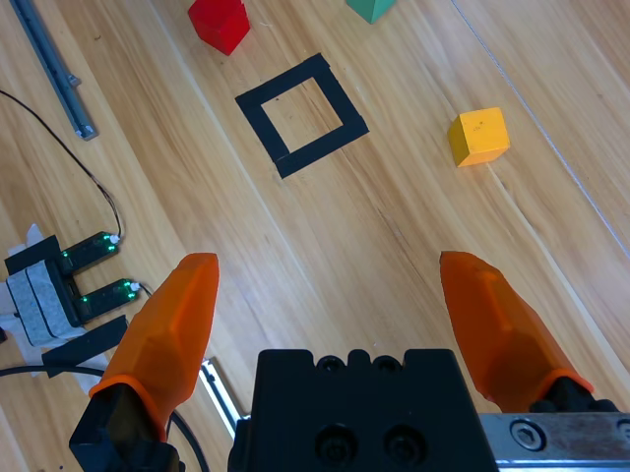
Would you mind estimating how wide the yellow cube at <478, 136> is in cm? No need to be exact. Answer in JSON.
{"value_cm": 5}
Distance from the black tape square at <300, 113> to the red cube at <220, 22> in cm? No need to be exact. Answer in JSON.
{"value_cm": 11}
